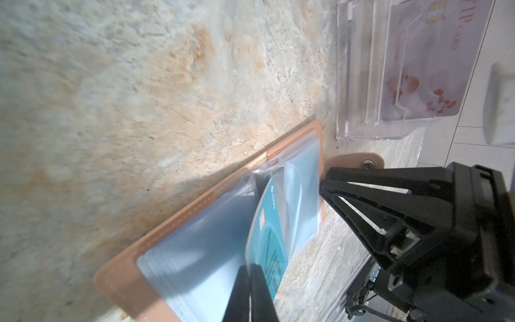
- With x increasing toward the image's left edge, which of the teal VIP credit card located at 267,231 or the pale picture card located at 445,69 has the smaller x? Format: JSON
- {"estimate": "the pale picture card"}
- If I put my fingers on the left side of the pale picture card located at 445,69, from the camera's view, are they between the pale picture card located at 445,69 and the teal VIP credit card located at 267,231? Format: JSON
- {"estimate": "yes"}
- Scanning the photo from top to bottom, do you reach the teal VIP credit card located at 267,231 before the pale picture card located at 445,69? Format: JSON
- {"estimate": "no"}
